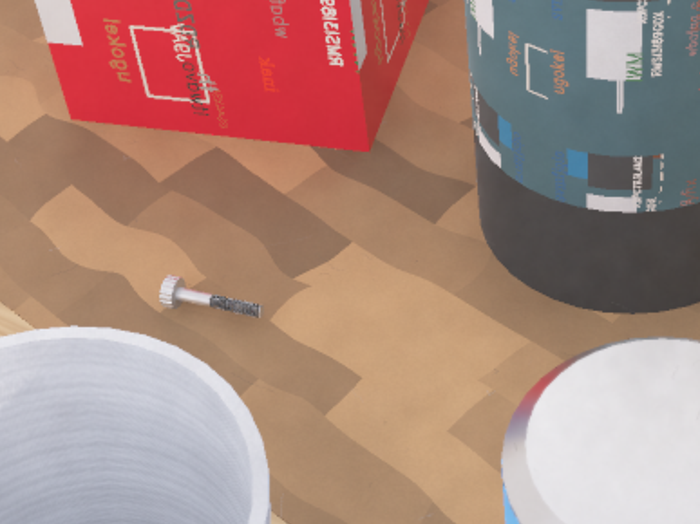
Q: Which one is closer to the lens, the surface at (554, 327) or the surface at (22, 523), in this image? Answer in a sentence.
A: The surface at (22, 523) is the nearer one.
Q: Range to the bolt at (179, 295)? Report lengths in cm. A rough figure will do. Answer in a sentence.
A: It's 48 centimeters away.
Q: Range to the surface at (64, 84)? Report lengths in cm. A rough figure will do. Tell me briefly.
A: Maybe 54 centimeters.
